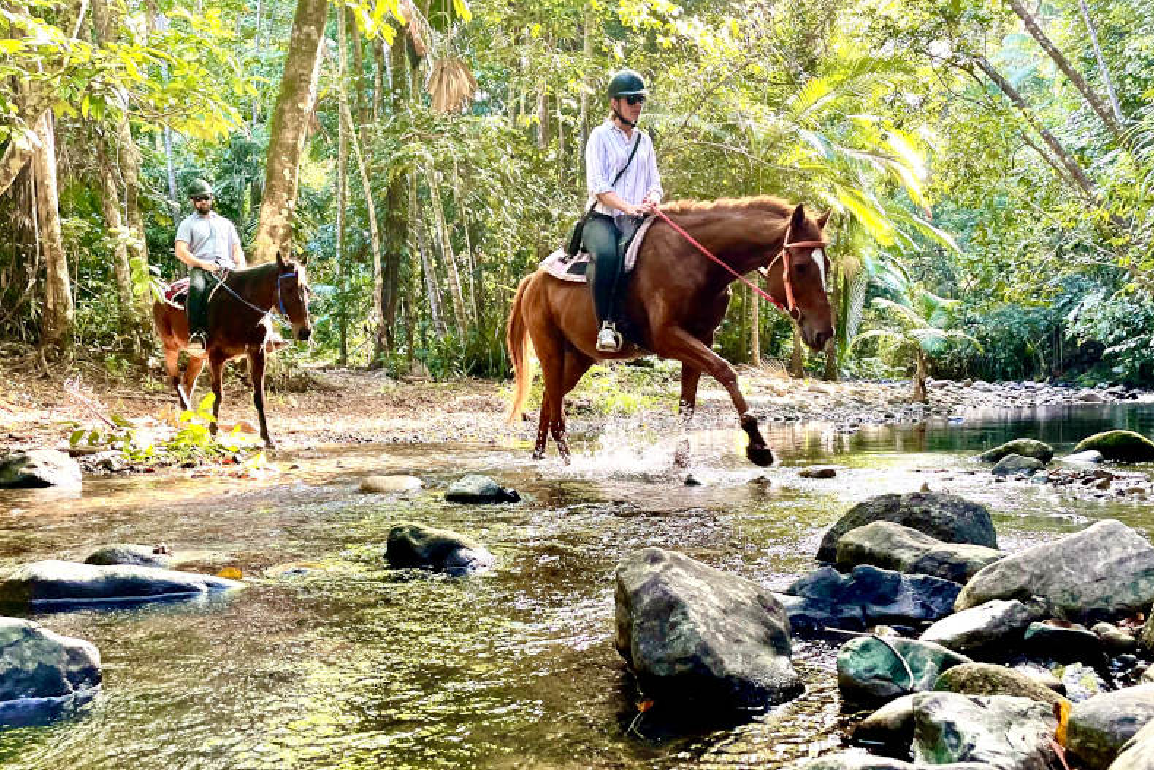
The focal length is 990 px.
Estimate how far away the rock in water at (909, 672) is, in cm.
291.0
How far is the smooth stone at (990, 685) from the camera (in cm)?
271.5
